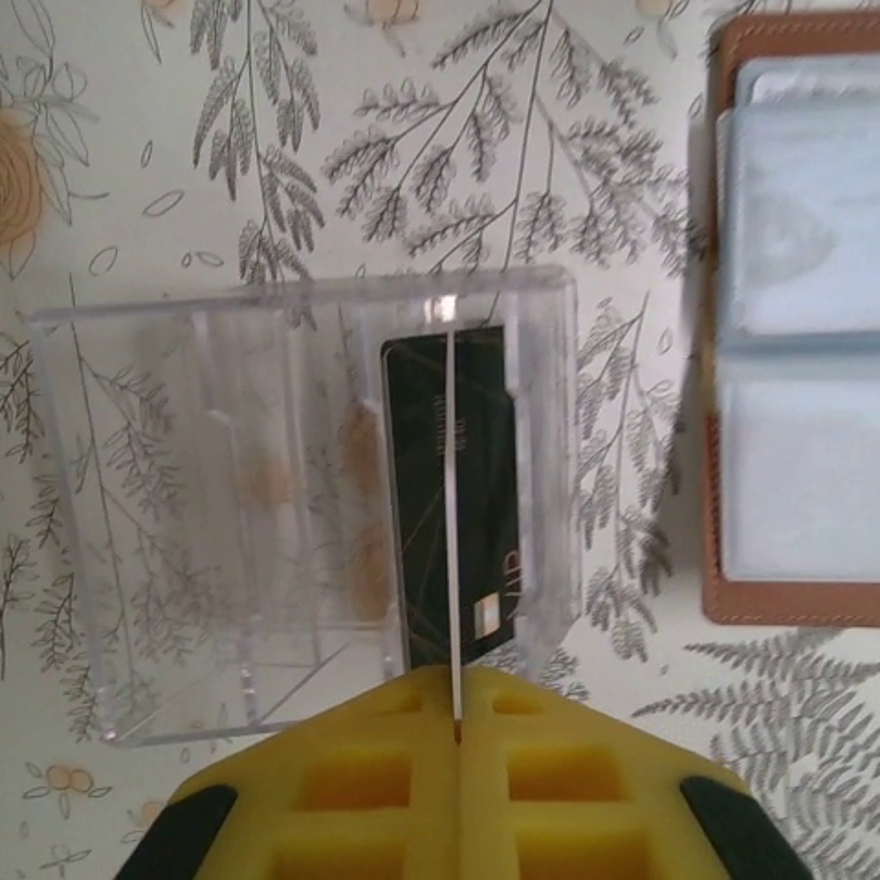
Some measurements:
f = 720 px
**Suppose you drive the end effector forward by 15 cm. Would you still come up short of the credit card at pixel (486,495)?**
No.

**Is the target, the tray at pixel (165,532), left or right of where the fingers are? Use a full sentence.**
Compared with the jaws, the tray at pixel (165,532) is off to the left.

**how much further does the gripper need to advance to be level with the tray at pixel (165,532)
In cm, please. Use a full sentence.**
The approach depth from the fingertips to the tray at pixel (165,532) is about 11.8 cm.

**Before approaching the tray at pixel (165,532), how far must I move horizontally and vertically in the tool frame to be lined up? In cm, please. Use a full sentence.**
In the gripper's own frame, pointing the fingers straight at the tray at pixel (165,532) calls for a shift of 8.9 cm to the left and 5.1 cm down.

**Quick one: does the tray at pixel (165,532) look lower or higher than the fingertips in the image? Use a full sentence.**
In the image, the tray at pixel (165,532) appears higher than the fingertips.

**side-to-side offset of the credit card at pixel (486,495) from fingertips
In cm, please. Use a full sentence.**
The side offset from the fingertips to the credit card at pixel (486,495) works out to 0.8 cm to the right.

